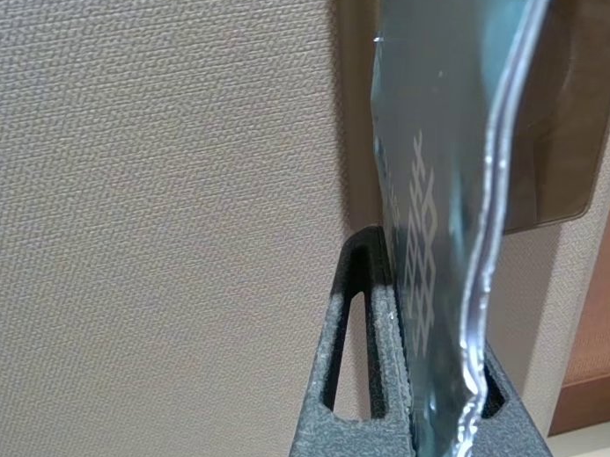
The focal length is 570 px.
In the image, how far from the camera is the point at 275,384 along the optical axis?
215 millimetres

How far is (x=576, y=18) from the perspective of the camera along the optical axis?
14.0 cm

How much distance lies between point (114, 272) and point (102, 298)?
0.010 m

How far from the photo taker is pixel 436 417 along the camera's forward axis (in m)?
0.075

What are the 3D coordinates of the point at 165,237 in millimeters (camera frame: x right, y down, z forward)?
(-40, 3, 168)

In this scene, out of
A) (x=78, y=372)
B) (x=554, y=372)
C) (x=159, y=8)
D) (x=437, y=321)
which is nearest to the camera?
(x=437, y=321)

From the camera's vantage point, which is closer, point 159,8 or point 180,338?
point 159,8

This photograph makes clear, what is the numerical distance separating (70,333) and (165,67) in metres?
0.089

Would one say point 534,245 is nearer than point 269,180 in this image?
No

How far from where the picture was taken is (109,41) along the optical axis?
0.448ft

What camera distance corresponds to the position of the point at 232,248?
175 millimetres

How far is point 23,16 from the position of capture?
0.130m

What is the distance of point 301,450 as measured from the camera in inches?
3.16

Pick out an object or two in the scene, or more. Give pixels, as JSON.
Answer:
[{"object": "sign", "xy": [454, 208]}]

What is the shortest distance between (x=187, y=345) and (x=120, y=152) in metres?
0.072

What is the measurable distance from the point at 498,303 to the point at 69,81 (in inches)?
6.48

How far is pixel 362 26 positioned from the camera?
0.456 feet

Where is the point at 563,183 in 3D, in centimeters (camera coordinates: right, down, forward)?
(7.7, -1.3, 16.7)
